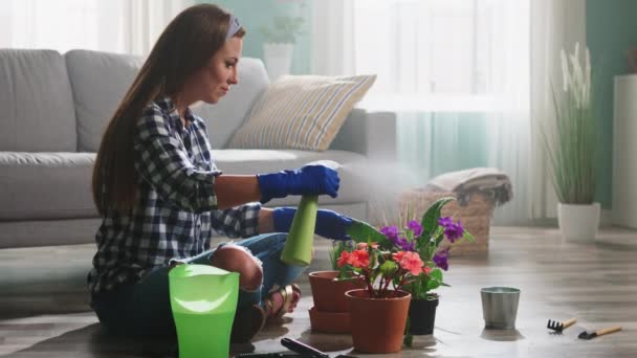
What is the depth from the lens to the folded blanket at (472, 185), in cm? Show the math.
Edge pixels: (426, 185), (512, 186)
Real span across the view ≈ 36.1 cm
Span in the image = √((512 − 426)² + (186 − 185)²) = 86 px
Focal length ≈ 930 px
Depth = focal length × real span ÷ span in the image = 930 × 36.1 ÷ 86 = 390.4 cm
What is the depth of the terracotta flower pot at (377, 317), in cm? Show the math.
Edge pixels: (345, 295), (410, 295)
Real span across the view ≈ 13.7 cm
Span in the image = 410 − 345 = 65 px
Depth = focal length × real span ÷ span in the image = 930 × 13.7 ÷ 65 = 196.0 cm
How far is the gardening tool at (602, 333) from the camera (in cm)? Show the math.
Edge pixels: (577, 336), (621, 330)
Real span across the view ≈ 10.1 cm
Span in the image = √((621 − 577)² + (336 − 330)²) = 44 px
Depth = focal length × real span ÷ span in the image = 930 × 10.1 ÷ 44 = 213.5 cm
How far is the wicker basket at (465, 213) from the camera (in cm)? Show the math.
Edge pixels: (399, 218), (491, 218)
Real span across the view ≈ 37.9 cm
Span in the image = 491 − 399 = 92 px
Depth = focal length × real span ÷ span in the image = 930 × 37.9 ÷ 92 = 383.1 cm
